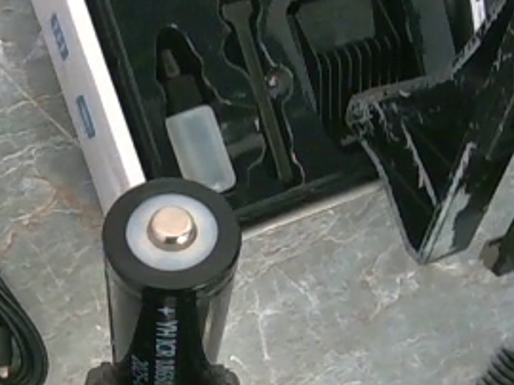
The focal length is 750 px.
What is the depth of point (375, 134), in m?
0.28
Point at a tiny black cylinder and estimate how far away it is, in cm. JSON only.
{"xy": [168, 294], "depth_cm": 10.4}
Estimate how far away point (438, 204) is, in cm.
23.9
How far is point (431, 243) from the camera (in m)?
0.25
